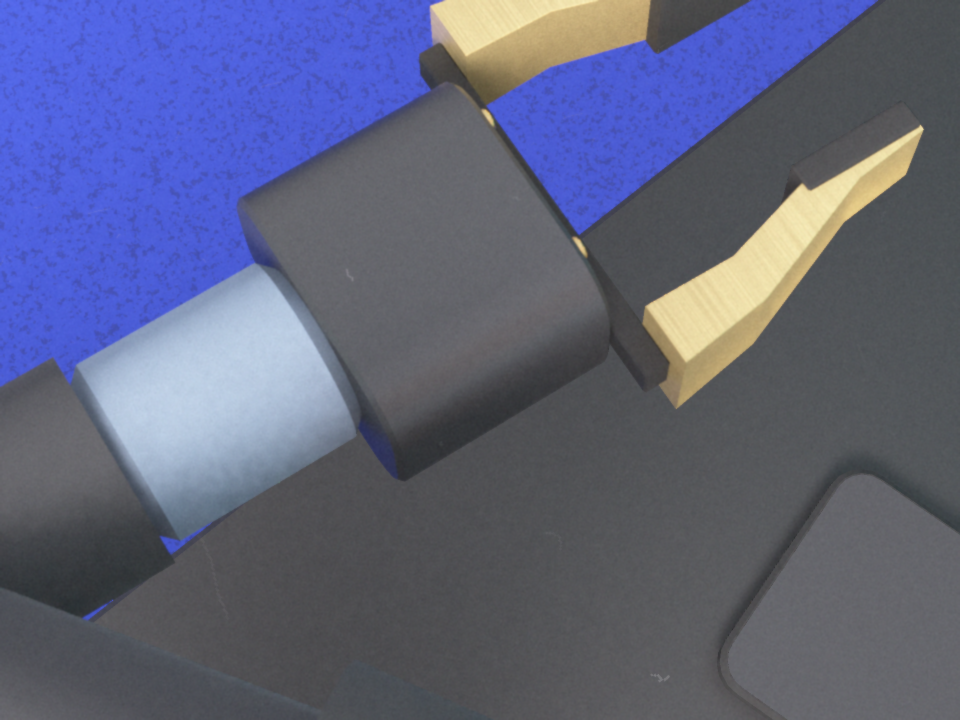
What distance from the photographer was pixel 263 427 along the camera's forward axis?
1.298ft

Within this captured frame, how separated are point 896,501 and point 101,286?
88.4 cm

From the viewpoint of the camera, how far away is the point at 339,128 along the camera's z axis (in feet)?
4.659

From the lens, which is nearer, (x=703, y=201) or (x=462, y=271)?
(x=462, y=271)

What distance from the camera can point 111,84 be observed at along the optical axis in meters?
1.420

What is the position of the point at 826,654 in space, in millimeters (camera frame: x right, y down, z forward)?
(97, 83, 573)

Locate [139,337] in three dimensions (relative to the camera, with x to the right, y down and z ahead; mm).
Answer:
(-67, -4, 402)

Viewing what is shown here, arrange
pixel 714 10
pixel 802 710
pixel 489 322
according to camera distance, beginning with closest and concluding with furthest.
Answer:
pixel 489 322 → pixel 714 10 → pixel 802 710

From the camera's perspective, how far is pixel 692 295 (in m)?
0.405

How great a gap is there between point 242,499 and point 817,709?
0.226 m

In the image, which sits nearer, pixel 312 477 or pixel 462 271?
pixel 462 271

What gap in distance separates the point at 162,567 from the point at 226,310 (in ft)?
0.171

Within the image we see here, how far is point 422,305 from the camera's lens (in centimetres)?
39.6

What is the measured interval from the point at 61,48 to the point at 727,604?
3.154ft

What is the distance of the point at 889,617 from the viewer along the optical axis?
577mm

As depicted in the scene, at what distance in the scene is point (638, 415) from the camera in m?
0.597

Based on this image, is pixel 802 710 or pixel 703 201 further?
pixel 703 201

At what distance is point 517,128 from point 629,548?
2.848ft

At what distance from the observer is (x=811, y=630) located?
57.4cm

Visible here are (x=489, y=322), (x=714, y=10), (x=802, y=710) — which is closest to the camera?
(x=489, y=322)

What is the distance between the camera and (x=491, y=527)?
23.07 inches

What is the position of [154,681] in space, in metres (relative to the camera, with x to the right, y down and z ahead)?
(-0.052, 0.052, 0.327)

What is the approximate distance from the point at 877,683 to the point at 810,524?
0.158 ft
